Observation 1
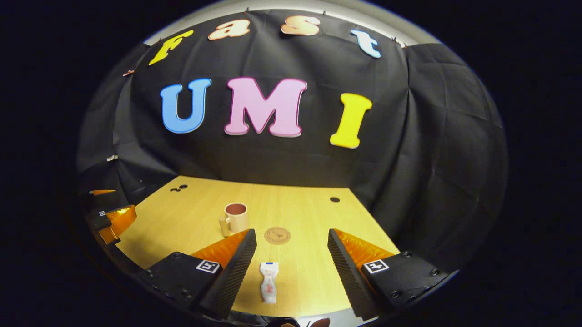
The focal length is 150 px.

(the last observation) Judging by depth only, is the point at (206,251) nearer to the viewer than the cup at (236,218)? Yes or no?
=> Yes.
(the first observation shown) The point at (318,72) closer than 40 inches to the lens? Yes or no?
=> Yes.
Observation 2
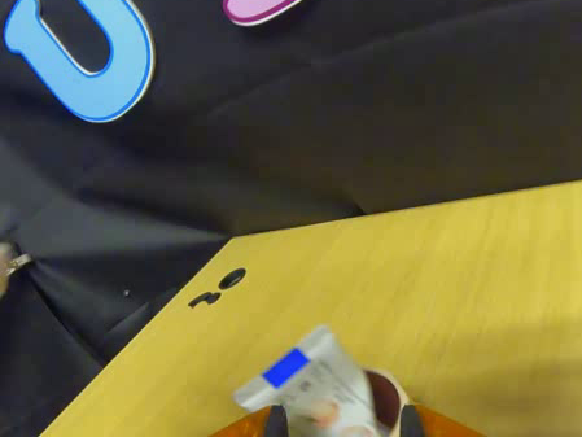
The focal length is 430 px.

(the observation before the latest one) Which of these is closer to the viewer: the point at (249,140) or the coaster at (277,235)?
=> The coaster at (277,235).
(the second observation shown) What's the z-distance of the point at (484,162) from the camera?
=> Around 16.7 inches.
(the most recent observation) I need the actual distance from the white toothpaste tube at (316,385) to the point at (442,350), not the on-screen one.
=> Around 7.7 inches.
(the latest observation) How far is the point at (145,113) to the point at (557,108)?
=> Around 20.8 inches.
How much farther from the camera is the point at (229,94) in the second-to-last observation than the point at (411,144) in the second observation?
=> 3.6 inches.
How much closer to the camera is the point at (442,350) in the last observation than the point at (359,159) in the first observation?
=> 17.3 inches.
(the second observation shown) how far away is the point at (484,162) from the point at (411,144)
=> Around 3.4 inches.
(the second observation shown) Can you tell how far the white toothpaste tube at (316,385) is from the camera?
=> Around 6.1 inches.
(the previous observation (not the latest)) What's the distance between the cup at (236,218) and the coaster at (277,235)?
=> Around 6.0 inches.
